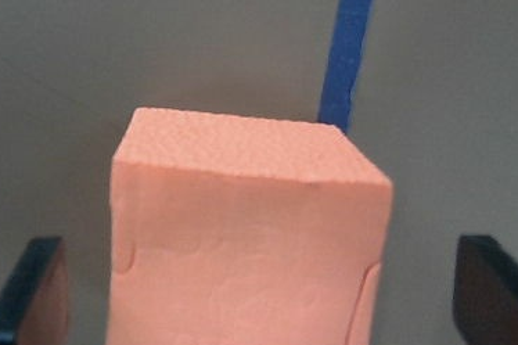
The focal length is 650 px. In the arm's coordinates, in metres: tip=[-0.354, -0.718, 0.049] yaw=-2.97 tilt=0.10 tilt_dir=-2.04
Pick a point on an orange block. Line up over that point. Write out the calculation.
Orange block: pixel (243, 281)
Where the gripper would land: (258, 254)
Error right in the picture ≈ -0.006 m
Error up in the picture ≈ 0.004 m
Picture right, in the arm's axes = (cos(yaw), sin(yaw)) = (cos(-2.97), sin(-2.97)) = (-0.985, -0.171)
Picture up, in the arm's axes = (-sin(yaw), cos(yaw)) = (0.171, -0.985)
Move = error right * picture right + error up * picture up = -0.006 * (-0.985, -0.171) + 0.004 * (0.171, -0.985) = (0.007, -0.003) m
New position = tip + move = (-0.354, -0.718) + (0.007, -0.003) = (-0.347, -0.721) m
Distance to move = sqrt(0.007^2 + (-0.003)^2) = 0.008 m
Lined up before the move (within 0.02 m)? 0.008 < 0.02, so yes
